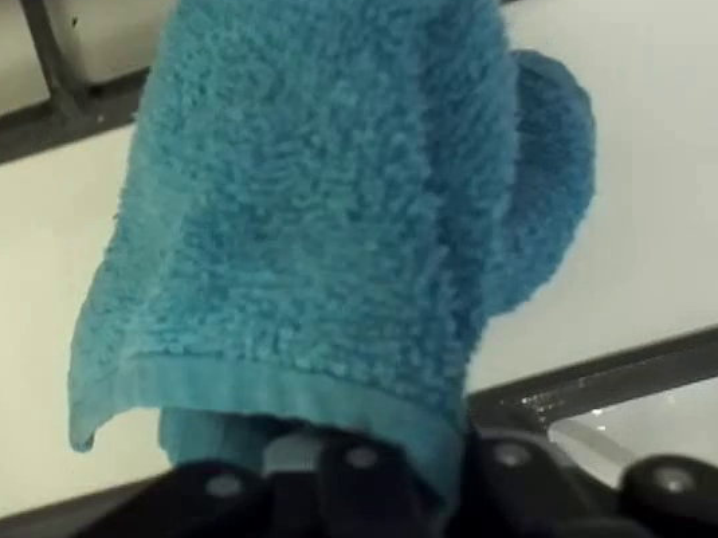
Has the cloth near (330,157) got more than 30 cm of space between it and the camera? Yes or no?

No

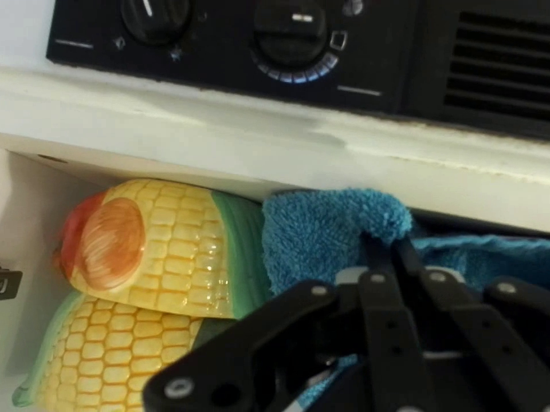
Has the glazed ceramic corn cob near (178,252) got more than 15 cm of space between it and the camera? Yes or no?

Yes

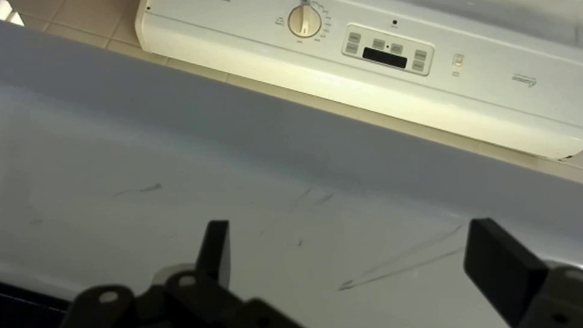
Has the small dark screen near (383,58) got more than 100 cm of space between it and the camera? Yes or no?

No

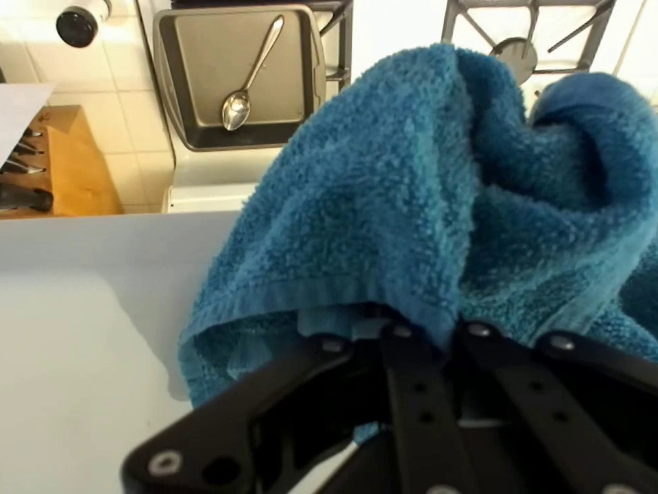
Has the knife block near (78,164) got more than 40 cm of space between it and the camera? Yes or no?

Yes

